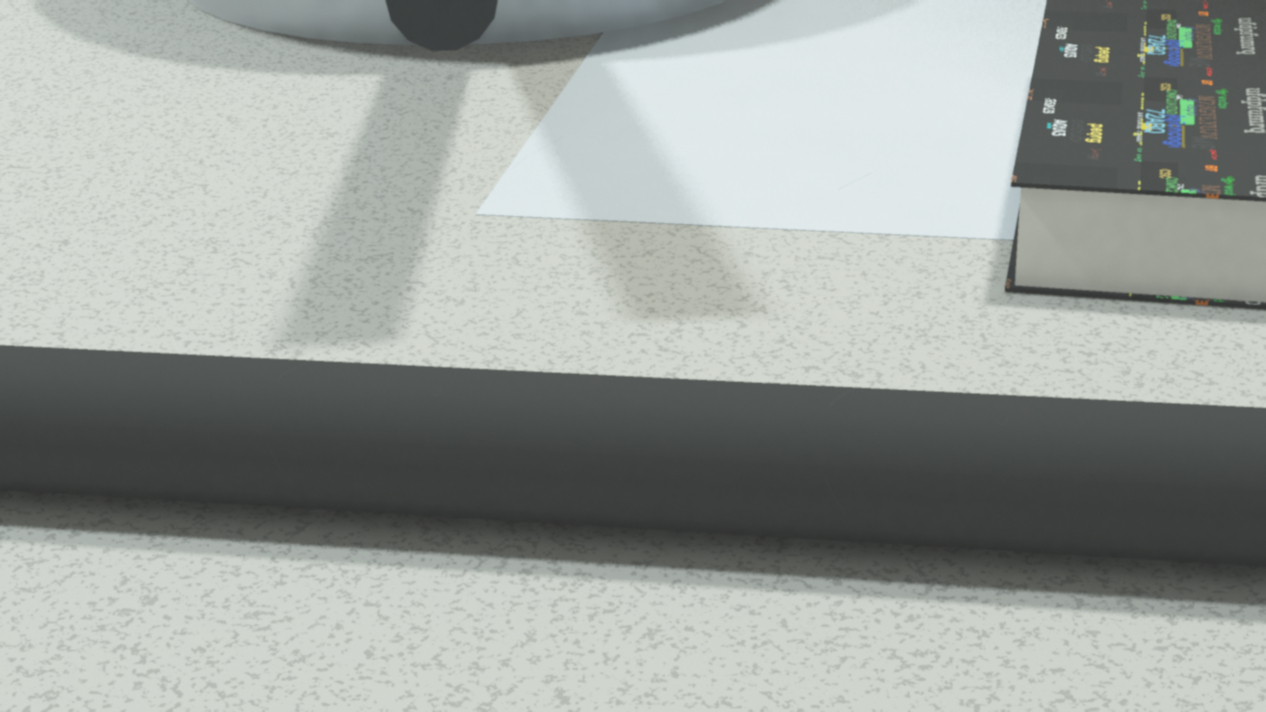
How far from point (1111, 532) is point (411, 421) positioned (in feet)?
0.361

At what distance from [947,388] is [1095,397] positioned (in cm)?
2.7

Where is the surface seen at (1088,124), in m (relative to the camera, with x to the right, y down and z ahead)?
(0.098, -0.050, 0.454)

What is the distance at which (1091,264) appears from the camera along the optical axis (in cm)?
42.7

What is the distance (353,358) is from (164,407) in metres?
0.071

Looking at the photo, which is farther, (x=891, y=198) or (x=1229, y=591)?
(x=891, y=198)

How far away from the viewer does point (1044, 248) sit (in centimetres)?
42.8

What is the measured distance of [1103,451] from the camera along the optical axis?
1.050ft

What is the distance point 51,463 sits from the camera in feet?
1.138

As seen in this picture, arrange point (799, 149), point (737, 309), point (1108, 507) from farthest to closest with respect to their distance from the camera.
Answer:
point (799, 149) → point (737, 309) → point (1108, 507)

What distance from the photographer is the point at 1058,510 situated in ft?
1.053

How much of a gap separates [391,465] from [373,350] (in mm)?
79

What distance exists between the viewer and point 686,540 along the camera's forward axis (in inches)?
13.48

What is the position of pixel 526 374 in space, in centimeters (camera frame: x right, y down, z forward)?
(-1.7, 0.3, 34.1)

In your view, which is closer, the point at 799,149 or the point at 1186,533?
the point at 1186,533

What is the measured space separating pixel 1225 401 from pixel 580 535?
0.409ft

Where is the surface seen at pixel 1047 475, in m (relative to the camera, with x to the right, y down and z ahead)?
(0.063, 0.018, 0.320)

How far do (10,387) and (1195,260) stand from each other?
228 millimetres

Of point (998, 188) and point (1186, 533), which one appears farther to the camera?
point (998, 188)

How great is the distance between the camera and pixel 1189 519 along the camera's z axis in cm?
31.8

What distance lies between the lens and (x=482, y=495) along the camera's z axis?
1.105 feet

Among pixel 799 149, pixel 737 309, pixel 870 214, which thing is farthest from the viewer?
pixel 799 149

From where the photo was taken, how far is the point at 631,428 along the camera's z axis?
1.085 ft
